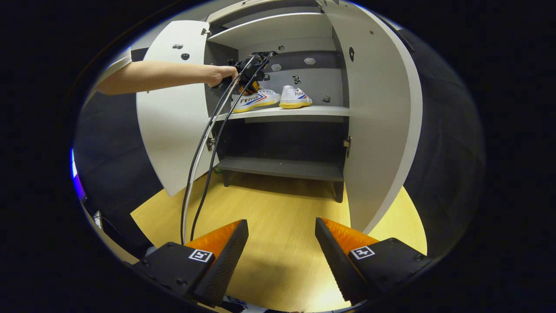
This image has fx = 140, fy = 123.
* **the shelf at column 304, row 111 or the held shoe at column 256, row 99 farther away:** the held shoe
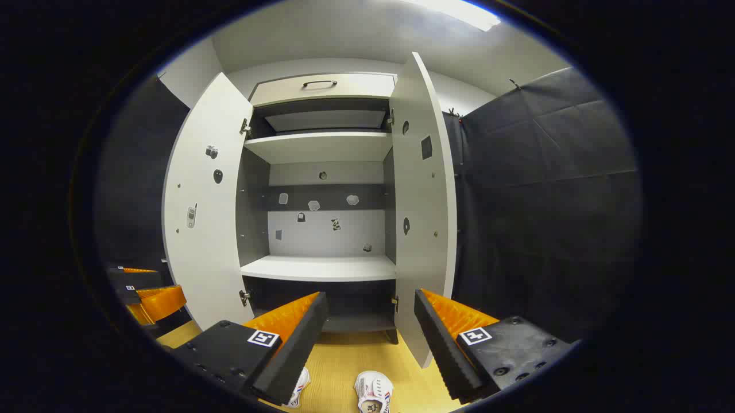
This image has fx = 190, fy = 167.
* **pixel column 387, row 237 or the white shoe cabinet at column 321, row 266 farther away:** pixel column 387, row 237
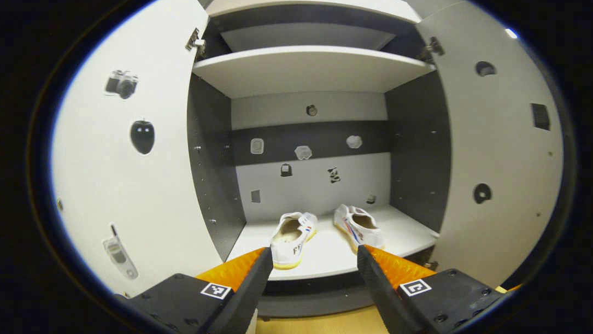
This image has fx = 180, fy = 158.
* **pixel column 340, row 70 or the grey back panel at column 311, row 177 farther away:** the grey back panel at column 311, row 177
